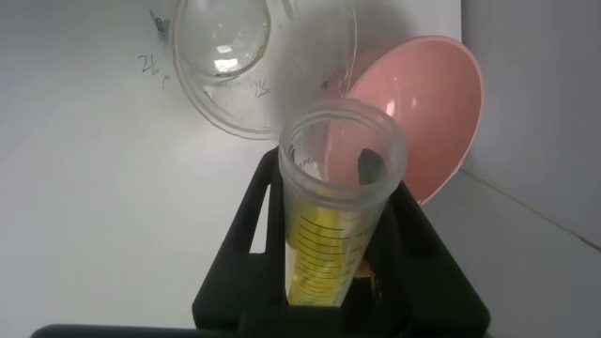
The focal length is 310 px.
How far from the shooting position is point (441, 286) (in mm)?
70

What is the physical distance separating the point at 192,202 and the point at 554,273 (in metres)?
0.421

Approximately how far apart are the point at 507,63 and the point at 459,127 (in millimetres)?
75

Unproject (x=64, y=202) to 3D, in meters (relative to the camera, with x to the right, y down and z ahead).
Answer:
(-0.170, 0.022, 0.219)

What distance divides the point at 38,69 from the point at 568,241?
486 mm

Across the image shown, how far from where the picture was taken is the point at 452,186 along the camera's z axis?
459 millimetres

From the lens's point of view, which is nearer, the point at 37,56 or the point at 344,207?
the point at 344,207

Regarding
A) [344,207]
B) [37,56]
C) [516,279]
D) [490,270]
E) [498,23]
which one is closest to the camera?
[344,207]

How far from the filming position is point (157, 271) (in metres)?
0.284

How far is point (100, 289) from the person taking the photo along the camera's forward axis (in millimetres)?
267

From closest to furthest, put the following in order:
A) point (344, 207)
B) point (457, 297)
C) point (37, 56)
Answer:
point (457, 297) < point (344, 207) < point (37, 56)

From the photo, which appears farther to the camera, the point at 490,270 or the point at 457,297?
the point at 490,270

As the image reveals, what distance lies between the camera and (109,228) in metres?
0.243

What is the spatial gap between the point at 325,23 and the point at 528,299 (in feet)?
1.537

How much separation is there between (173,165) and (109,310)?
0.527ft

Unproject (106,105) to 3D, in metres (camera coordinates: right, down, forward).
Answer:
(-0.127, -0.044, 0.201)

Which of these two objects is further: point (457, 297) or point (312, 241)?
point (312, 241)

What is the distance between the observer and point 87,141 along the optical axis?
207mm

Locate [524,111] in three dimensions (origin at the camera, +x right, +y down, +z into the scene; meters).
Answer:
(0.213, -0.058, 0.284)

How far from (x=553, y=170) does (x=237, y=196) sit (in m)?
0.305

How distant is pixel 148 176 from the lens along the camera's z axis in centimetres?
23.6

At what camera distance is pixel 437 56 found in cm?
22.5

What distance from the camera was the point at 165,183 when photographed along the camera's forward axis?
0.245m
